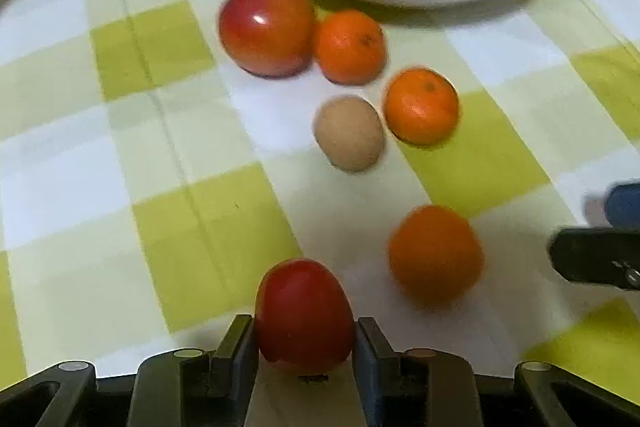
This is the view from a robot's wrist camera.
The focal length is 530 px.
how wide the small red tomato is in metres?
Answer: 0.027 m
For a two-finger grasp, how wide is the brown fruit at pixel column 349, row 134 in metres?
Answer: 0.027 m
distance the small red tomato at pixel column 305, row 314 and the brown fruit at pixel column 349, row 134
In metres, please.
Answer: 0.084 m
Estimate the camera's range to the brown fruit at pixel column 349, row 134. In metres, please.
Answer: 0.200 m
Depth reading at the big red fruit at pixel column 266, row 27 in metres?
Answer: 0.211 m
